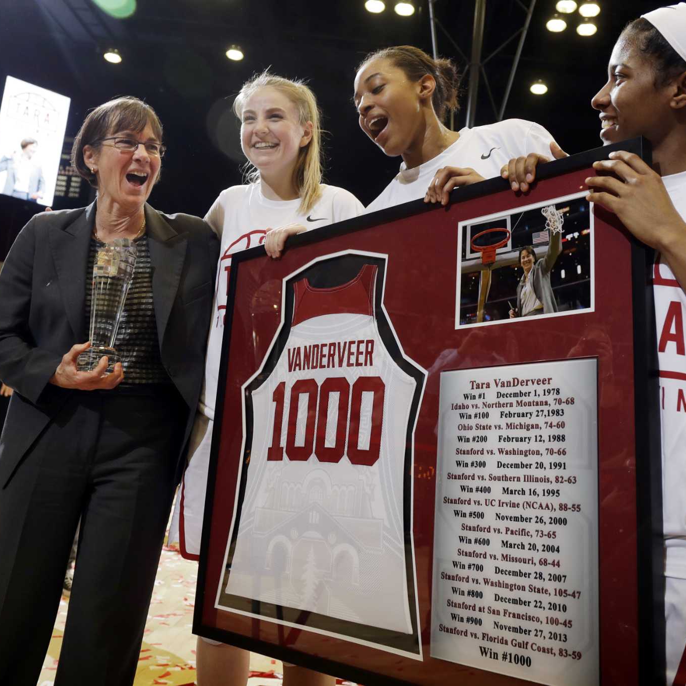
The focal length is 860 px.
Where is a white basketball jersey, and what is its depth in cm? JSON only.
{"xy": [330, 464], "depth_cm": 142.5}
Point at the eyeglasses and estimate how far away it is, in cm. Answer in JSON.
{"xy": [134, 144], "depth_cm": 191.7}
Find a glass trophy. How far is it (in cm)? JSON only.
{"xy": [108, 301], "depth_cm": 175.4}
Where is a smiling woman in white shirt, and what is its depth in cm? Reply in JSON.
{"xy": [422, 134], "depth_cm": 202.4}
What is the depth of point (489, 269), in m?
1.291
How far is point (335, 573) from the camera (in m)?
1.374
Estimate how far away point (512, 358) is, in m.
1.244
